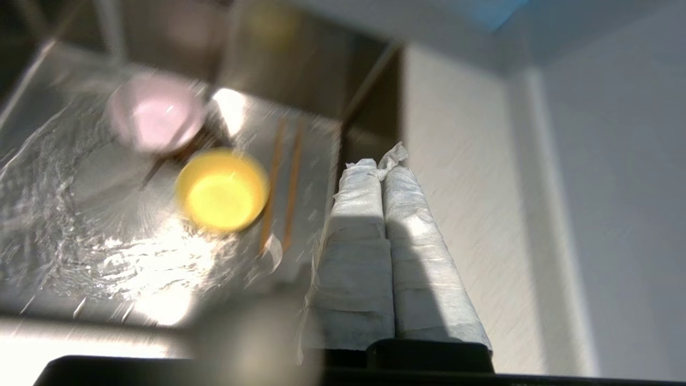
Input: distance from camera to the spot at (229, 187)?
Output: 21.1 in
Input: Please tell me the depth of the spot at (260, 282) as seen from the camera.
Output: 19.6 in
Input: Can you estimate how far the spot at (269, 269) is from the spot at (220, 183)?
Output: 6.1 in
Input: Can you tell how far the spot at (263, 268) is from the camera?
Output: 19.9 in
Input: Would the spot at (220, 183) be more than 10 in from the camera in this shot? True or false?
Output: True
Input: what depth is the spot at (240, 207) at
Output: 20.9 in
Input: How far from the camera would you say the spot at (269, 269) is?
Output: 20.0 in
